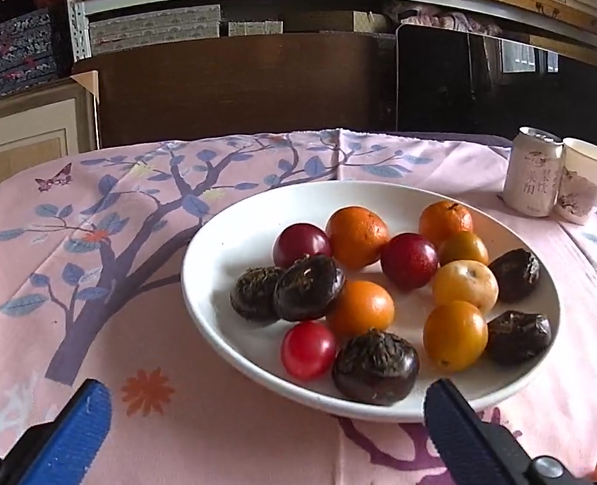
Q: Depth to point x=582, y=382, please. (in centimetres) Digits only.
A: 20.3
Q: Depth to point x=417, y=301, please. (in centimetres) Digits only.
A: 26.5
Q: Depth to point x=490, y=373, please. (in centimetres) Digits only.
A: 19.9
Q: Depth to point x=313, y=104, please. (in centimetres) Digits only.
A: 111.9
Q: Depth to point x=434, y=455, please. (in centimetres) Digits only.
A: 17.1
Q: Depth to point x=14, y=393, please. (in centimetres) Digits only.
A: 18.5
